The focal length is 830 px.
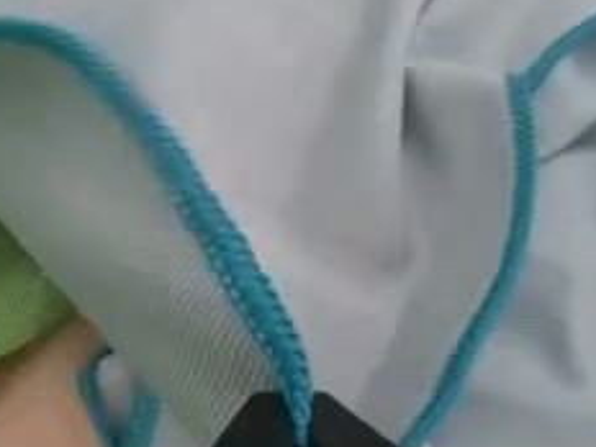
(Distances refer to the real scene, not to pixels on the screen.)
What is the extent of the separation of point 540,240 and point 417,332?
0.043 metres

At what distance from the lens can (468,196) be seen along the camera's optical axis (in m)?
0.228

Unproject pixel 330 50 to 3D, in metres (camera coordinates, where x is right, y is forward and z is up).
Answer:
(0.009, 0.250, 0.050)

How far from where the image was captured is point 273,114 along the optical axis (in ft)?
0.775

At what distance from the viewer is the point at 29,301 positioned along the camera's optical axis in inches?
7.95

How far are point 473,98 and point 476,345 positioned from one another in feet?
0.232

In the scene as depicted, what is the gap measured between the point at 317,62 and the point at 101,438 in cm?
12.2

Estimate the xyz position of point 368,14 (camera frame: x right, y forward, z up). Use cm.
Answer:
(2.0, 25.7, 6.2)

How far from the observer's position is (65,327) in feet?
0.716

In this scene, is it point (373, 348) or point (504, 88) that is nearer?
point (373, 348)

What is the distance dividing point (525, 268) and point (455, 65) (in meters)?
0.063

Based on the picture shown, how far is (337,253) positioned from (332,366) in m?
0.032

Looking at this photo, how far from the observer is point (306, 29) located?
25.3 cm

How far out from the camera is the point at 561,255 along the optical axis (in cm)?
22.2

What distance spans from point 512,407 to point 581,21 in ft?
0.407

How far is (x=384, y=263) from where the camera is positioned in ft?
0.720

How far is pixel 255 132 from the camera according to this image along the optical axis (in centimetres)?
23.2

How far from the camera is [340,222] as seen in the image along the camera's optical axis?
22.4cm

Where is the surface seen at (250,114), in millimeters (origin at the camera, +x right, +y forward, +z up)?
(-14, 235, 30)

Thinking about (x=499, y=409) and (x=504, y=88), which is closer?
(x=499, y=409)
